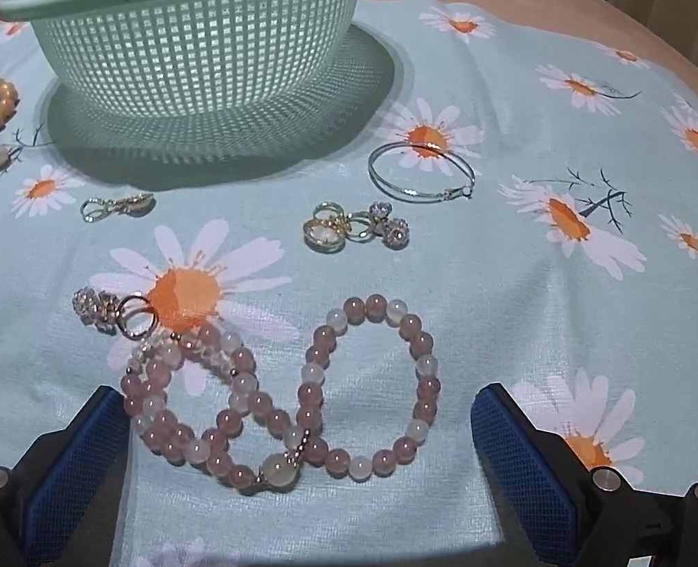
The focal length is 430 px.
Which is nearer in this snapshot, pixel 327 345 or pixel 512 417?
pixel 512 417

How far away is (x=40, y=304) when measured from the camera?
0.114 metres

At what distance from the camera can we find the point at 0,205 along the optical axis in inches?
5.55

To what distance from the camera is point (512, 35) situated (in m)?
0.267

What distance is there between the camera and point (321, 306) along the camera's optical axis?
0.125m

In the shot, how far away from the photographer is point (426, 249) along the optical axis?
0.144 meters

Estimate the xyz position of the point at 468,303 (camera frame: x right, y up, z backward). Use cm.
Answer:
(3.8, -0.6, -13.0)

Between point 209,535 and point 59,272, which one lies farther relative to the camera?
point 59,272

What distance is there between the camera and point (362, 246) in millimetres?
142

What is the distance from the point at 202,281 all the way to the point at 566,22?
1.450 ft

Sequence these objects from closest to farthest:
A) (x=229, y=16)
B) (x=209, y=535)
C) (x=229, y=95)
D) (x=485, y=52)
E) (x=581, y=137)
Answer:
1. (x=209, y=535)
2. (x=229, y=16)
3. (x=229, y=95)
4. (x=581, y=137)
5. (x=485, y=52)

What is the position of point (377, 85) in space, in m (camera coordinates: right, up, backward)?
(0.018, 0.105, -0.209)

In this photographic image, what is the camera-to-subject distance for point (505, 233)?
15.2 cm

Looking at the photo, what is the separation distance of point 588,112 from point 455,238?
0.150 m

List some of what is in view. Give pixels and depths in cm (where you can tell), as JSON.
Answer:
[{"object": "daisy-print cloth", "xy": [535, 102], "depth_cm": 21.0}, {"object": "green mesh basket", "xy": [198, 40]}]

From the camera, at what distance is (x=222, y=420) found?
10.2 cm

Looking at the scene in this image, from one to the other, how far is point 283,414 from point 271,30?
0.142 m

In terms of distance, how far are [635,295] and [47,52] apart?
0.876 ft
